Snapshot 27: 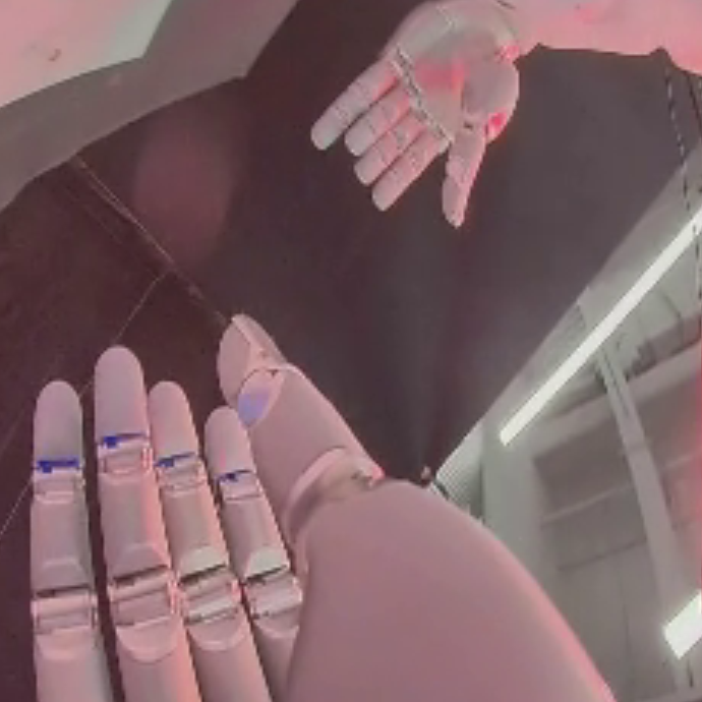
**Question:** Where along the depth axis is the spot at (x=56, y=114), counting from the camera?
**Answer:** The scene depth at the spot at (x=56, y=114) is 29.5 centimetres.

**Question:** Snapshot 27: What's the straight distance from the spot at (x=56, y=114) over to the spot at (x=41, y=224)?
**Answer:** The real-world distance between the spot at (x=56, y=114) and the spot at (x=41, y=224) is approximately 63.7 centimetres.

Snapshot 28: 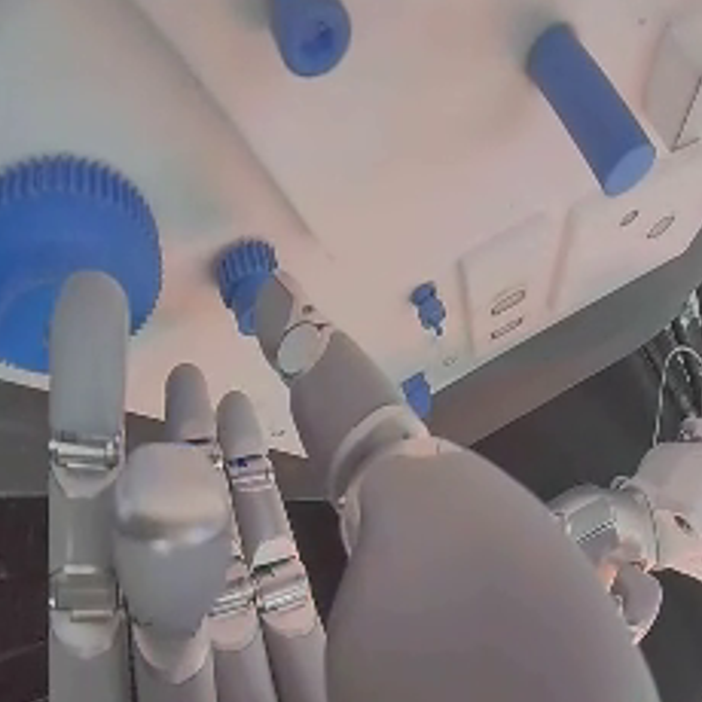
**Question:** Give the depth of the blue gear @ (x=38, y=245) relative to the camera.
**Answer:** From the viewpoint of this photo, the blue gear @ (x=38, y=245) is 8.4 centimetres away.

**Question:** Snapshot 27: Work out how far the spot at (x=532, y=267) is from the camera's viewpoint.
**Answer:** From where the picture was taken, the spot at (x=532, y=267) is about 131.1 centimetres away.

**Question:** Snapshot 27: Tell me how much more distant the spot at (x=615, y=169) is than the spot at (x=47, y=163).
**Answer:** Measured from the camera, the spot at (x=615, y=169) sits behind the spot at (x=47, y=163) by 90.9 centimetres.

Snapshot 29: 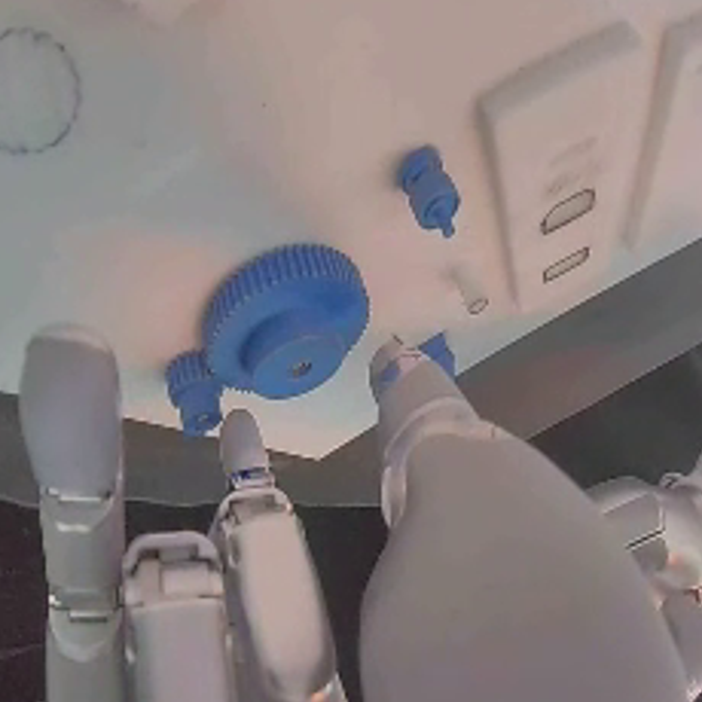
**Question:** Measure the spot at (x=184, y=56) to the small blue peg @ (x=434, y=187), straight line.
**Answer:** The small blue peg @ (x=434, y=187) lies at a distance from the spot at (x=184, y=56) of about 7.1 centimetres.

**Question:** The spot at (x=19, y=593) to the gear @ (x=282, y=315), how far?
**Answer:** In the real scene, the spot at (x=19, y=593) and the gear @ (x=282, y=315) are separated by 71.1 centimetres, point to point.

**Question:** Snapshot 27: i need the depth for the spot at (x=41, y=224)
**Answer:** The distance from the camera to the spot at (x=41, y=224) is 76.8 centimetres.

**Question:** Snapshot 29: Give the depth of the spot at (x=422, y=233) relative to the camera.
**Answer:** The camera sees the spot at (x=422, y=233) at a depth of 15.2 centimetres.

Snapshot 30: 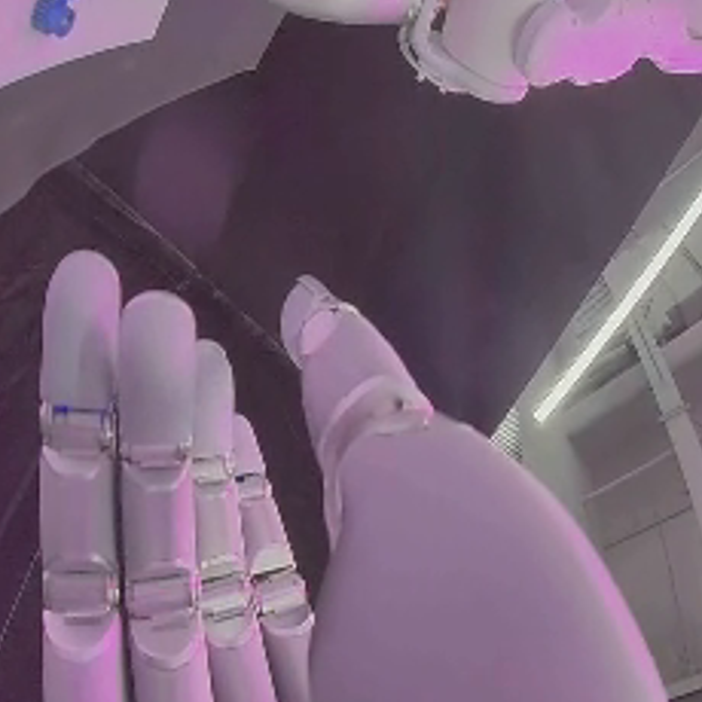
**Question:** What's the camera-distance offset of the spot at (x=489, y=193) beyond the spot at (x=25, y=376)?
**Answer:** Subtracting the depth of the spot at (x=25, y=376) from that of the spot at (x=489, y=193) gives 50.6 centimetres.

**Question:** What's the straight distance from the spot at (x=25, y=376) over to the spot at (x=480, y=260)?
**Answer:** The Euclidean distance from the spot at (x=25, y=376) to the spot at (x=480, y=260) measures 117.8 centimetres.

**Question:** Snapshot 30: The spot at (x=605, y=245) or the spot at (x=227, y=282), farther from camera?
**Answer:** Of the spot at (x=605, y=245) and the spot at (x=227, y=282), the more distant from the viewpoint is the spot at (x=605, y=245).

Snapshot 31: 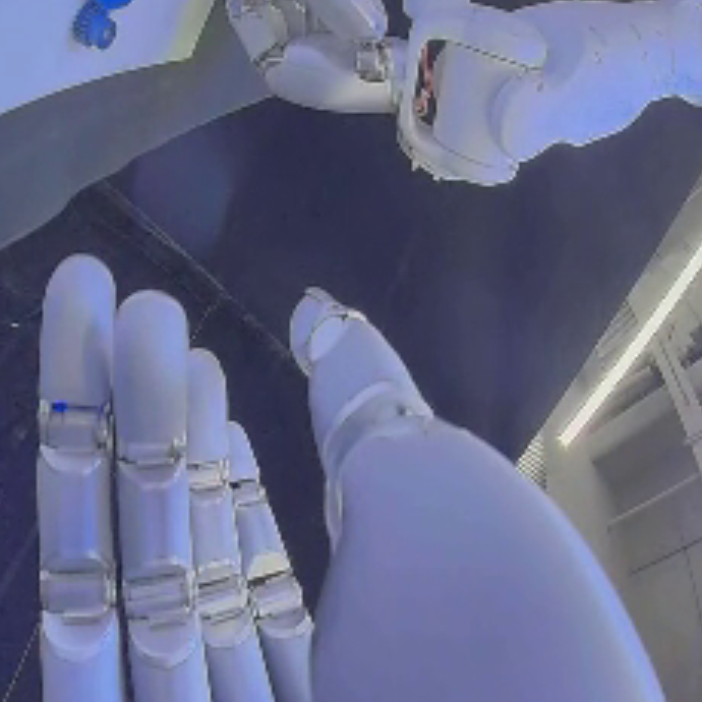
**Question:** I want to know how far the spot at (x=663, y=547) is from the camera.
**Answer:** The camera sees the spot at (x=663, y=547) at a depth of 201.8 centimetres.

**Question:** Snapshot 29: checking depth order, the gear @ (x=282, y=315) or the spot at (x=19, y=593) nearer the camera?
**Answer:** For the gear @ (x=282, y=315) versus the spot at (x=19, y=593), closer to the camera is the gear @ (x=282, y=315).

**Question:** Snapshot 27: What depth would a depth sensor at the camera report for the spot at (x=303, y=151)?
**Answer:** The camera is separated from the spot at (x=303, y=151) by 102.4 centimetres.

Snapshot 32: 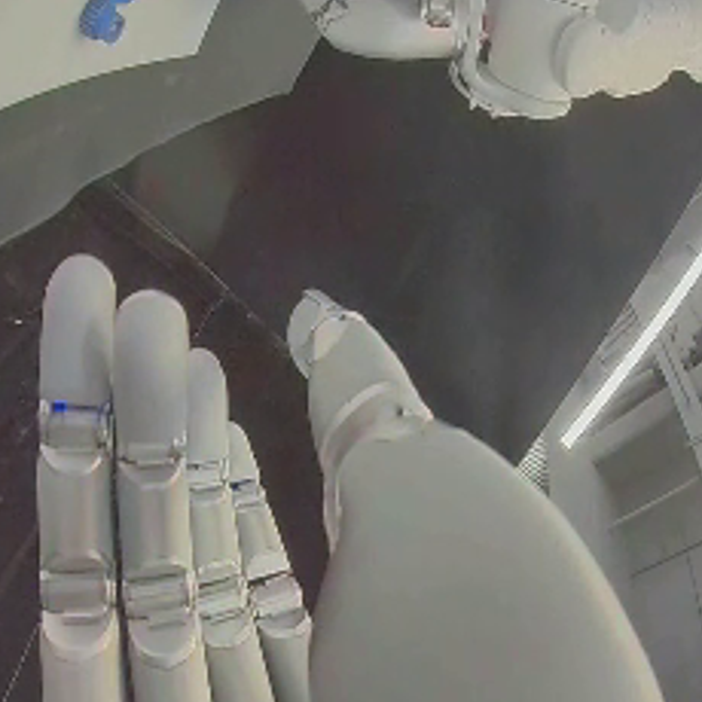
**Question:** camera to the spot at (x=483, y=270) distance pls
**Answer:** The spot at (x=483, y=270) sits 117.6 centimetres from the camera.

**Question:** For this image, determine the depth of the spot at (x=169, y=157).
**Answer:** The distance from the camera to the spot at (x=169, y=157) is 91.9 centimetres.

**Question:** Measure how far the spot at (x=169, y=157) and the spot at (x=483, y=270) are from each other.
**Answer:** A string stretched from the spot at (x=169, y=157) to the spot at (x=483, y=270) would measure 85.9 centimetres.

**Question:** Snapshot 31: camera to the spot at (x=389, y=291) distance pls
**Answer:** The spot at (x=389, y=291) sits 114.4 centimetres from the camera.

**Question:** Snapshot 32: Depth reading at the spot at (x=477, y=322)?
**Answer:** From the lens, the spot at (x=477, y=322) is about 122.1 centimetres away.

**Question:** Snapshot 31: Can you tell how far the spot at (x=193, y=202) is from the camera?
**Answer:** The camera is separated from the spot at (x=193, y=202) by 95.6 centimetres.

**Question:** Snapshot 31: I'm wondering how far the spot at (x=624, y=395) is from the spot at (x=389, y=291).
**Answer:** The spot at (x=624, y=395) lies at a distance from the spot at (x=389, y=291) of about 276.2 centimetres.

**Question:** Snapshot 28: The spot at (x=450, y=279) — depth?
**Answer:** Relative to the camera, the spot at (x=450, y=279) sits at a depth of 22.0 centimetres.

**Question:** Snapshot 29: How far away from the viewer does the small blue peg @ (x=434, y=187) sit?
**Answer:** Relative to the camera, the small blue peg @ (x=434, y=187) sits at a depth of 11.8 centimetres.

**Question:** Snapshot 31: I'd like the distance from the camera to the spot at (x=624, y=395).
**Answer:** The distance from the camera to the spot at (x=624, y=395) is 292.1 centimetres.

